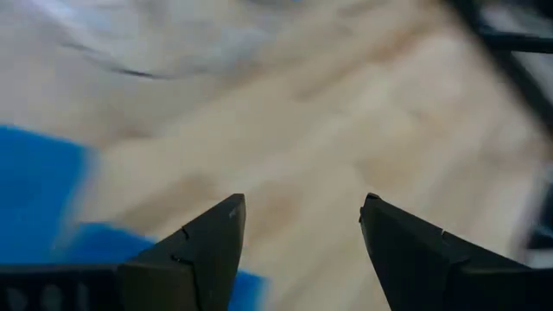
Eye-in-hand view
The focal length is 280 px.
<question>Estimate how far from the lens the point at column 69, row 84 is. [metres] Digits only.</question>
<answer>0.222</answer>
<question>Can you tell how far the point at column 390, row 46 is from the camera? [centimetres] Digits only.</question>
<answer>42.4</answer>
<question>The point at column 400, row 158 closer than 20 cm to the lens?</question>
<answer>No</answer>
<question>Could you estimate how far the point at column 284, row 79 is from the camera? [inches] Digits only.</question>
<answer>12.7</answer>
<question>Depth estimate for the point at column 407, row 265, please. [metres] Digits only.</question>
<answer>0.075</answer>
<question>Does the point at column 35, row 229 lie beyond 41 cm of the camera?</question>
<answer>No</answer>
